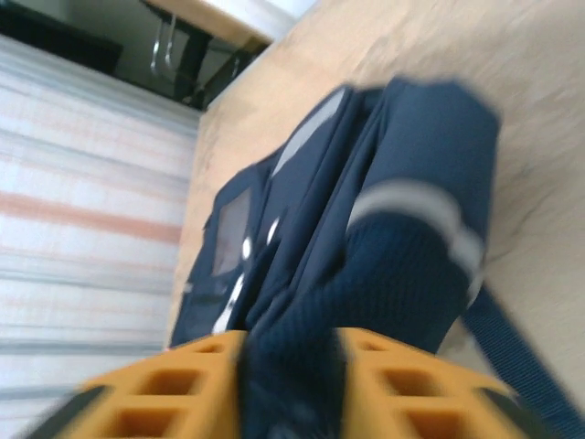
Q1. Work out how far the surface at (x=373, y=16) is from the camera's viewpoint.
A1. 34 cm

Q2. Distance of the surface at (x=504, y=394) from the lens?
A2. 6 cm

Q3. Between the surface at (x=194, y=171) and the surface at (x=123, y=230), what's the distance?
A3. 17 cm

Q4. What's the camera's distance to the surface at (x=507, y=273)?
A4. 19 cm

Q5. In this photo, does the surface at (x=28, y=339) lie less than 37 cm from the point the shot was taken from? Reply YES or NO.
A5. NO

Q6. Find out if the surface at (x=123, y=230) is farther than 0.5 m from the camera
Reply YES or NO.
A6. YES

